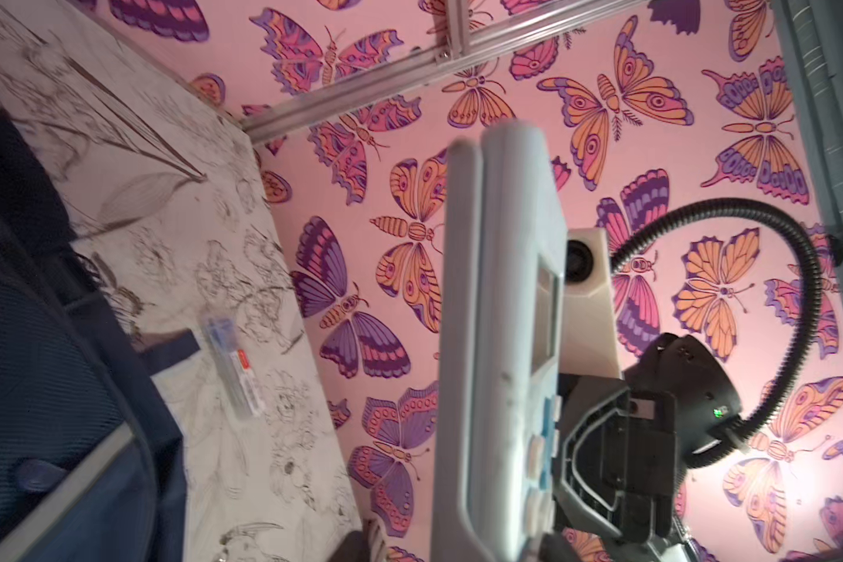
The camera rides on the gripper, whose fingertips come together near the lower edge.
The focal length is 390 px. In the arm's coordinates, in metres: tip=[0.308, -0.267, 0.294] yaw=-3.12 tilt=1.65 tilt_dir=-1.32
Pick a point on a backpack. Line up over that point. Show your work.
Backpack: pixel (3, 382)
Where the gripper would land: left of the picture
Gap right in the picture ≈ -0.077 m (measured in the arm's xy plane; from this camera angle, the point appears right of the landing spot)
Gap up in the picture ≈ 0.086 m
Picture right, in the arm's axes = (cos(yaw), sin(yaw)) = (cos(-3.12), sin(-3.12)) = (-1.000, -0.022)
Picture up, in the arm's axes = (-sin(yaw), cos(yaw)) = (0.022, -1.000)
Move = gap right × picture right + gap up × picture up = -0.077 × (-1.000, -0.022) + 0.086 × (0.022, -1.000) = (0.079, -0.084) m
New position = tip + move = (0.308, -0.267) + (0.079, -0.084) = (0.387, -0.351) m
Distance to move = √(0.079² + (-0.084)²) = 0.115 m
Lined up to begin with (within 0.02 m)? 0.115 ≥ 0.02, so no
